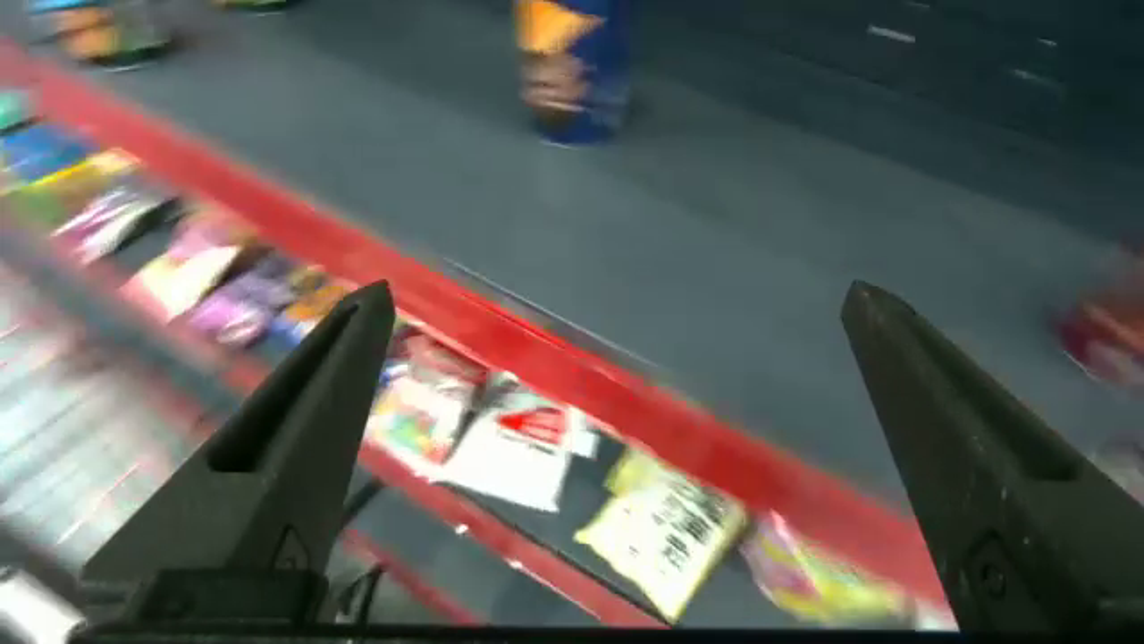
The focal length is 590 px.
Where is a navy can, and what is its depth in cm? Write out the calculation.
Position in the image: (572, 72)
Edge pixels: (522, 73), (628, 71)
Size in the image = sqrt((628 - 522)^2 + (73 - 71)^2) = 106 px
True size: about 7.4 cm
Distance = focal length * true size / size in the image = 590 * 7.4 / 106 = 41.2 cm
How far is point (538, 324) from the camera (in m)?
0.332
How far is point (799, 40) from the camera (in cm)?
45.9
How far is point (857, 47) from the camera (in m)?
0.447
